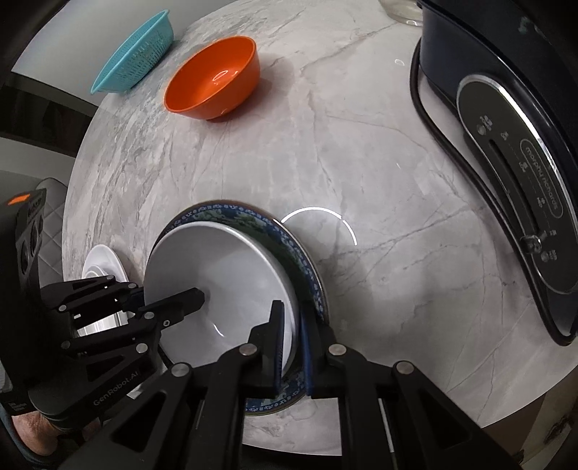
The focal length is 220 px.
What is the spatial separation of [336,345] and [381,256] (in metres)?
0.088

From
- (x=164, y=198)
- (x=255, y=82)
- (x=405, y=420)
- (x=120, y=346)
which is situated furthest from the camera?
(x=164, y=198)

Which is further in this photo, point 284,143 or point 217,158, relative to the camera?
point 217,158

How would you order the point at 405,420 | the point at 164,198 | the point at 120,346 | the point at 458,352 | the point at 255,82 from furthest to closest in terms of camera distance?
the point at 164,198, the point at 255,82, the point at 458,352, the point at 120,346, the point at 405,420

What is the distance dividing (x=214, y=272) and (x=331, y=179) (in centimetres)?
11.1

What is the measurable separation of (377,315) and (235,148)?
0.190 m

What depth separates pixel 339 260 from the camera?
0.157 m

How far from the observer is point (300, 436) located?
15.6 centimetres

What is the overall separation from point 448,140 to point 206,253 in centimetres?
19.9

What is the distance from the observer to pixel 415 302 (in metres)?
0.138

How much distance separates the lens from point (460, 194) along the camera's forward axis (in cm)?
12.8

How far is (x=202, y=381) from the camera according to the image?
63mm

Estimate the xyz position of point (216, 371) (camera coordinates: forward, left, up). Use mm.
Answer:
(63, 24, -41)

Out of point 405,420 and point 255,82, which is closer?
point 405,420

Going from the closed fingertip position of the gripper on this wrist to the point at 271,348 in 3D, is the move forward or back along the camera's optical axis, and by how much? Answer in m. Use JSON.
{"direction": "back", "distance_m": 0.048}

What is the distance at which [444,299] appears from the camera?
5.13 inches

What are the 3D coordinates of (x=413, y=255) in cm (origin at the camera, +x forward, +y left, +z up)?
(14.0, -8.9, -0.5)

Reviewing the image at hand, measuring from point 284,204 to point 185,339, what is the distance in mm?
132

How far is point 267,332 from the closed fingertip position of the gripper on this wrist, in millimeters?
40

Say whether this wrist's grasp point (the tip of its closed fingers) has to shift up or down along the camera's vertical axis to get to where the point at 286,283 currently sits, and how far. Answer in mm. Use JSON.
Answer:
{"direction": "up", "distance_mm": 20}

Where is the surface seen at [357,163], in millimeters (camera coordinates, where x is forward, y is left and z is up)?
(156, -53, 66)

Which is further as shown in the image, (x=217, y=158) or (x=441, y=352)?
(x=217, y=158)

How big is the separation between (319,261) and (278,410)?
0.108 m

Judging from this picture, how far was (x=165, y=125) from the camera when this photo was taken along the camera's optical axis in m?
0.233

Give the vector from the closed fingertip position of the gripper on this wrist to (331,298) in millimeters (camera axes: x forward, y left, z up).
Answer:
(28, -30, 0)

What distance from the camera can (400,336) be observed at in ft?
0.457

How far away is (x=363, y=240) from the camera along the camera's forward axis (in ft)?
0.500
